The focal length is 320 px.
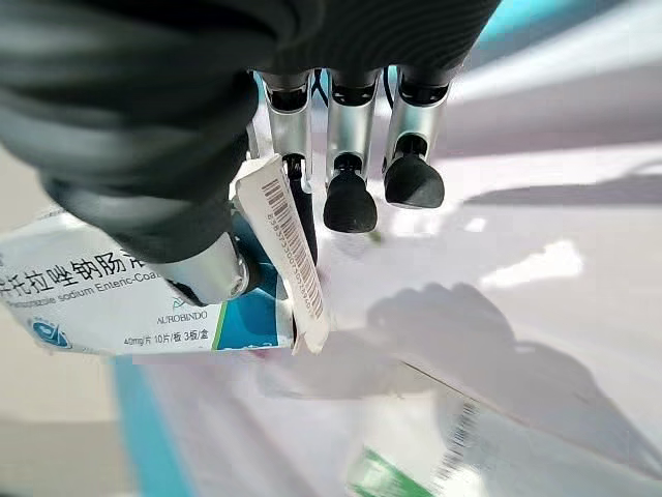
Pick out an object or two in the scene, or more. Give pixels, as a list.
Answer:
- green-striped box (467,456)

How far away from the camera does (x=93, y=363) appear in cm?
57.6
